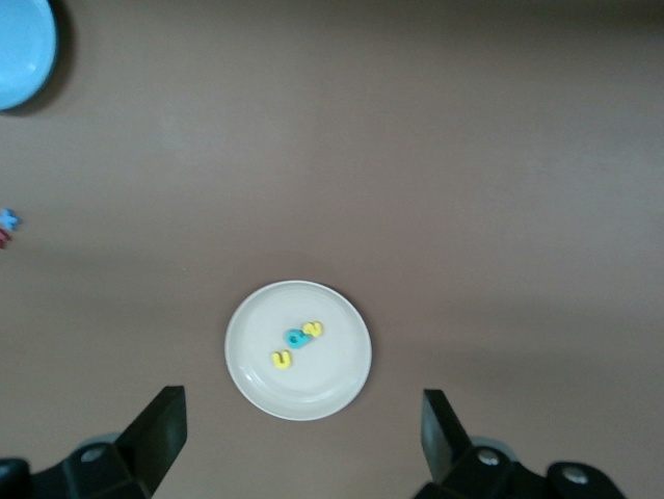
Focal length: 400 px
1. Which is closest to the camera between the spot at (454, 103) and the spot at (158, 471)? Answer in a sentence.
Comparing the spot at (454, 103) and the spot at (158, 471), the smaller distance from the camera belongs to the spot at (158, 471).
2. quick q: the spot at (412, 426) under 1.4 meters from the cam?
yes
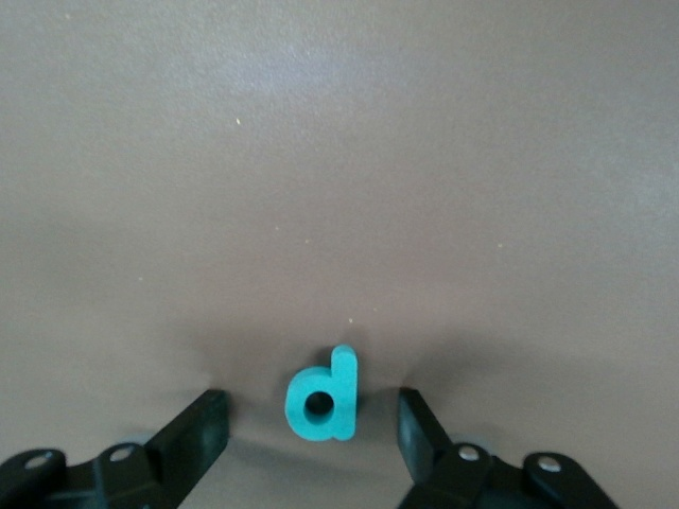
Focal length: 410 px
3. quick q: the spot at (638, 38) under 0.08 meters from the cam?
no
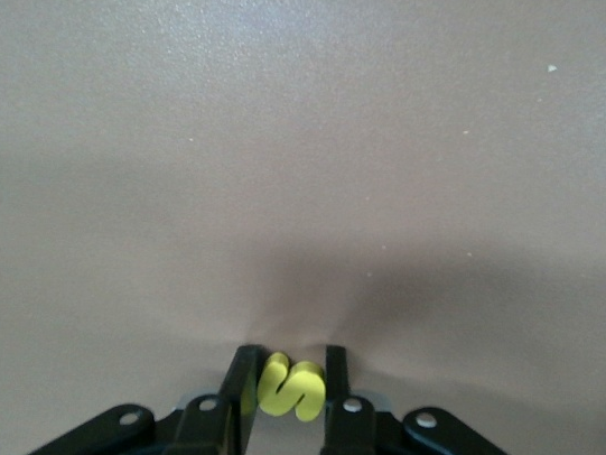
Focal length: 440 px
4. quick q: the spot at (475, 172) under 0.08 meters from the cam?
no
